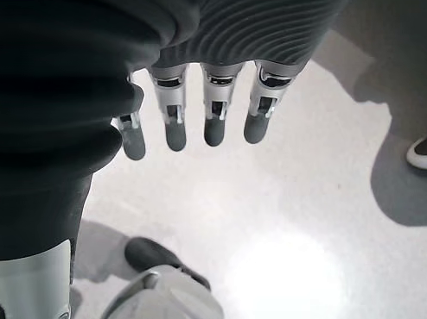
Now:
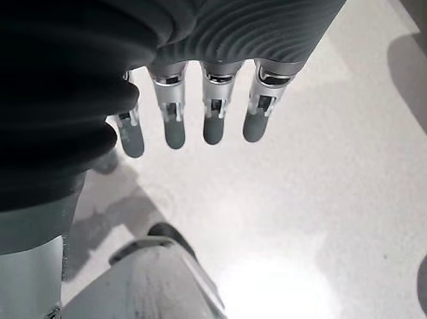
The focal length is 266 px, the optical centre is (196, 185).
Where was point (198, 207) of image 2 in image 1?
[168, 211]
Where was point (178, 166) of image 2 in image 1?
[134, 182]
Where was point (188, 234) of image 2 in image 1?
[169, 239]
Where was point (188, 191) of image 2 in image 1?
[153, 201]
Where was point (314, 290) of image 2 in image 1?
[300, 239]
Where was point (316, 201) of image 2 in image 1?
[268, 161]
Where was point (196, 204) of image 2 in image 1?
[165, 209]
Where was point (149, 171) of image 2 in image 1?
[110, 197]
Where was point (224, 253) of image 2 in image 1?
[208, 241]
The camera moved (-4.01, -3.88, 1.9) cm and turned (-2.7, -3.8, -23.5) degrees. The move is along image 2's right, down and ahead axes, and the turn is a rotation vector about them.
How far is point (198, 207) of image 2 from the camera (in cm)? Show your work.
Match in image 1: (168, 211)
Lens distortion: small
Without the rotation = (168, 211) rotated by (2.7, 3.8, 23.5) degrees = (180, 189)
Disparity in x = 180 - 198 = -18 px
Pixels from centre = 180 - 196 = -16 px
Depth = (focal length * move right - pixels from centre * move ahead) / disparity = (266 * (-4.01) - (-16) * 1.9) / (-18) = (-1066.66 - (-30.4)) / (-18) = -1036.26 / (-18) = 57.6 cm
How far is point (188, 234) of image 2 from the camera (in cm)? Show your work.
Match in image 1: (169, 239)
Lens distortion: small
Without the rotation = (169, 239) rotated by (2.7, 3.8, 23.5) degrees = (170, 215)
Disparity in y = 215 - 234 = -19 px
Pixels from centre = 215 - 185 = 30 px
Depth = (focal length * move down - pixels from centre * move ahead) / disparity = (266 * (-3.88) - 30 * 1.9) / (-19) = (-1032.08 - 57) / (-19) = -1089.08 / (-19) = 57.3 cm
